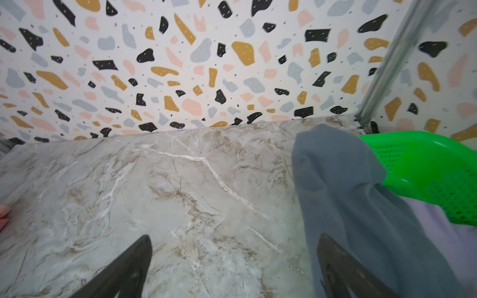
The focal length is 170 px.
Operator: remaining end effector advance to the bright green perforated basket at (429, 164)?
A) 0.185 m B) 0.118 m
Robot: A
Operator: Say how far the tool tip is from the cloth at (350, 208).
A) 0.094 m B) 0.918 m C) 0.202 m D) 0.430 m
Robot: C
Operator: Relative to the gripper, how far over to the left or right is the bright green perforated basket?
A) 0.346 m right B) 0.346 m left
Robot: A
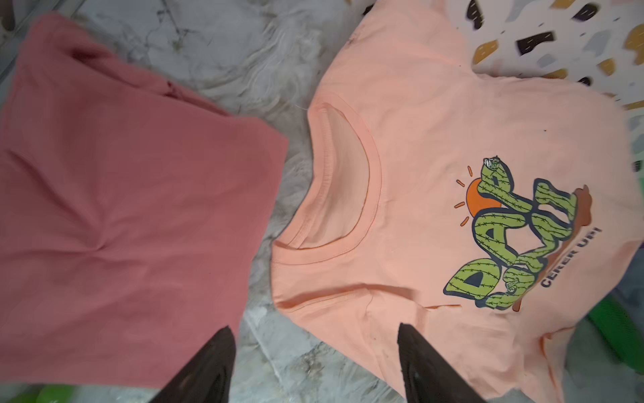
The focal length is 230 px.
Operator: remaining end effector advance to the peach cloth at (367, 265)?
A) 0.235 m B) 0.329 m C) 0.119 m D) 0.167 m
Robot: D
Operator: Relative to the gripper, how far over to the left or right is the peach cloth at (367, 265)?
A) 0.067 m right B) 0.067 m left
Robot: A
